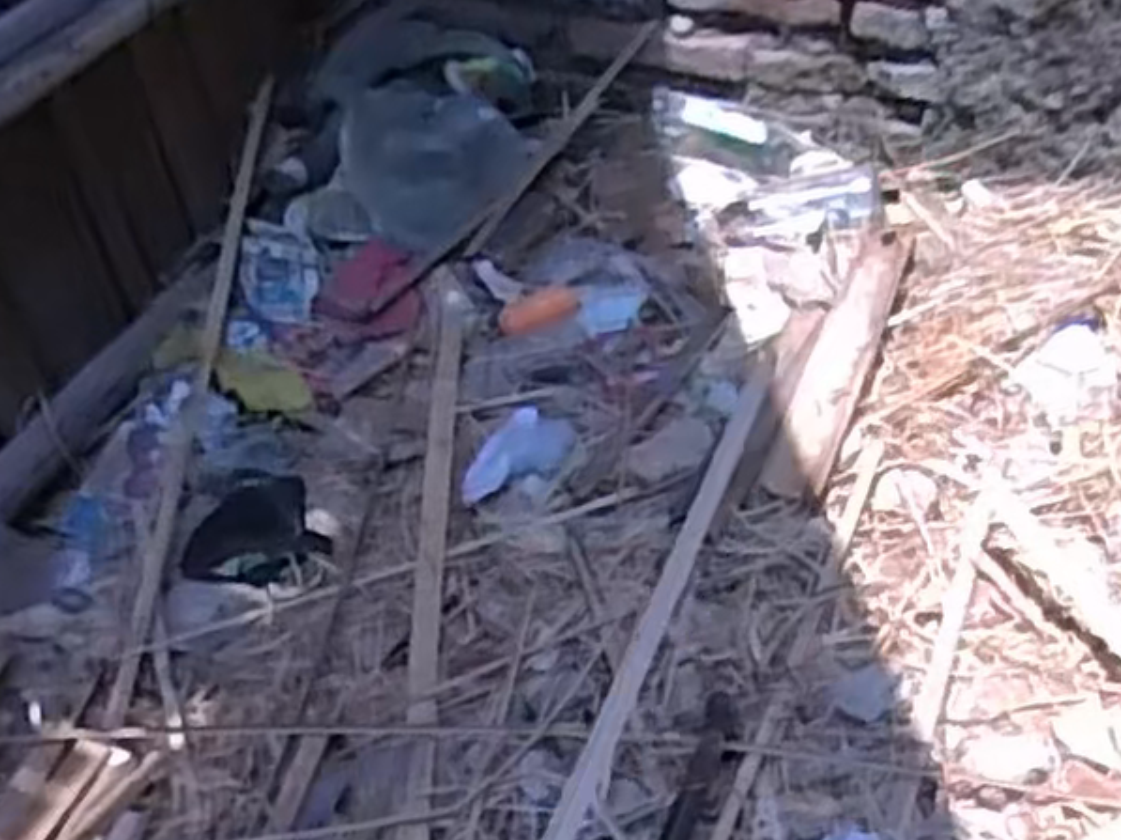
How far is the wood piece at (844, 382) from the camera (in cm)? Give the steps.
Edges: (890, 232), (782, 497)
Actual size ≈ 27.2 cm
Size in pixels = √((890 − 782)² + (497 − 232)²) = 286 px
Focal length ≈ 1280 px
Distance from the camera = focal length × actual size ÷ size in pixels = 1280 × 27.2 ÷ 286 = 121.7 cm
